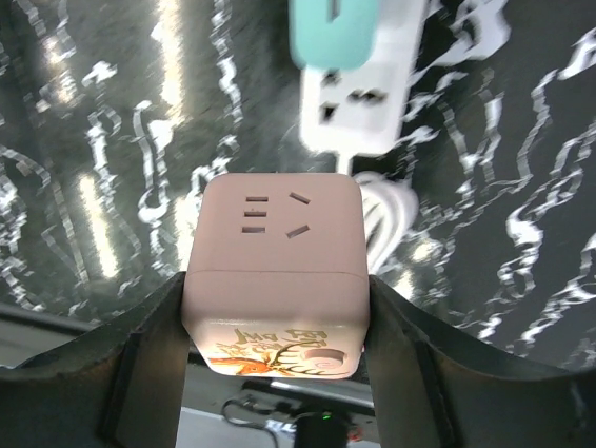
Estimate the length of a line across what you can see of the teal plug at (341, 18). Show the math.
Actual size ≈ 2.9 cm
Edge pixels: (290, 18), (377, 18)
Size in pixels = 377 - 290 = 87 px
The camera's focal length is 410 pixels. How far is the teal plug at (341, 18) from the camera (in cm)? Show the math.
Distance = focal length × actual size / size in pixels = 410 × 2.9 / 87 = 13.7 cm
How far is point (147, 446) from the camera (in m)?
0.099
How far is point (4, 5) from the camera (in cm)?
22.5
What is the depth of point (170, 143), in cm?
26.9
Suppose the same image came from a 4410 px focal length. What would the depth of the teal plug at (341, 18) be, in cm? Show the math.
Distance = focal length × actual size / size in pixels = 4410 × 2.9 / 87 = 147.0 cm
